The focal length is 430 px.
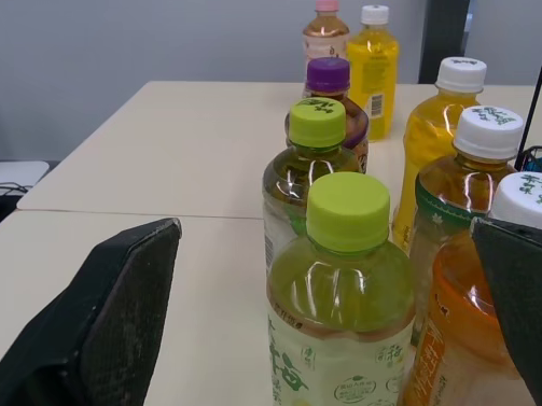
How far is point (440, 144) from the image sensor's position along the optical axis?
0.890 ft

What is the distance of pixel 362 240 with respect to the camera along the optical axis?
150 mm

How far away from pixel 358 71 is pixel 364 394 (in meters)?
0.38

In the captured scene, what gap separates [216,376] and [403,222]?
0.17 meters

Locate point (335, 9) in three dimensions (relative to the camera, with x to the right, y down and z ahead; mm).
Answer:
(79, -239, 512)

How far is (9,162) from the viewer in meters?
0.89

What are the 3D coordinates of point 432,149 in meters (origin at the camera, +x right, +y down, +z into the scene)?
(0.107, -0.036, 0.276)

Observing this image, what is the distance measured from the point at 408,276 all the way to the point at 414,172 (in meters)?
0.15

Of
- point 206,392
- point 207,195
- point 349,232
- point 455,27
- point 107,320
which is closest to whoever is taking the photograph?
point 107,320

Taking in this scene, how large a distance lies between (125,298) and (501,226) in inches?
3.01

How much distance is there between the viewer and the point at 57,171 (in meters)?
0.49

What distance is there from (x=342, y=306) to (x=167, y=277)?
79 mm

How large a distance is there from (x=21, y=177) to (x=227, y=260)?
673 millimetres

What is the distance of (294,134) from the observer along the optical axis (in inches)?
8.62

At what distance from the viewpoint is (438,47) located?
0.79m

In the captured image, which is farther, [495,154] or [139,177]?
[139,177]

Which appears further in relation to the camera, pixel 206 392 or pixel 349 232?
pixel 206 392

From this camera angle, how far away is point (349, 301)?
0.504 feet

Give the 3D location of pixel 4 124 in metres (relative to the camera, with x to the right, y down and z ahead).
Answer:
(-0.575, -0.171, 0.932)

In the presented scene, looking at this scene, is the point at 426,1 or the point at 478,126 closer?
the point at 478,126

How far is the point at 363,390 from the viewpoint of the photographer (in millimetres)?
168

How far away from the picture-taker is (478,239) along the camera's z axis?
0.324 ft

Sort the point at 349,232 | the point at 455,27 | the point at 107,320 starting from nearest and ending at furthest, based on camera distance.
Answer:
the point at 107,320
the point at 349,232
the point at 455,27
